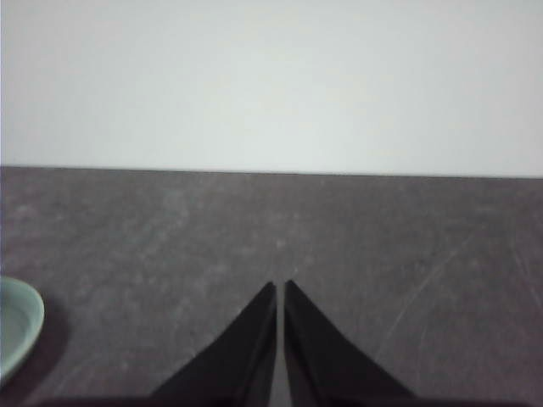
What distance separates the point at <92, 304> from the camera in cm? A rough figure will do. Spell it out.
thirty-eight centimetres
the camera and the point at <145, 381> less than 60 centimetres apart? Yes or no?
yes
In this picture, how far from the camera is the point at <456, 90> in cm? A rough figure will do. Spell it out.
sixty-five centimetres
What distance separates the point at <255, 213> from the camera in cm? A rough figure will do. Spell it out.
fifty-seven centimetres
Tell me how far it is between the point at <377, 228> and the point at <255, 213>. In cm, please. A rough figure will do. Spell it out.
eighteen centimetres
How far from the camera would you say the point at <299, 219> is in cm? A rough figure will do. Spell it out.
fifty-five centimetres
I'm wondering how far the point at <456, 90> is from the point at <92, 304>. In cm, please. A rough figure will do. Spell it out.
sixty-three centimetres
From the camera's point of view, which is nearer: the point at <377, 228> or the point at <14, 187>?
the point at <377, 228>
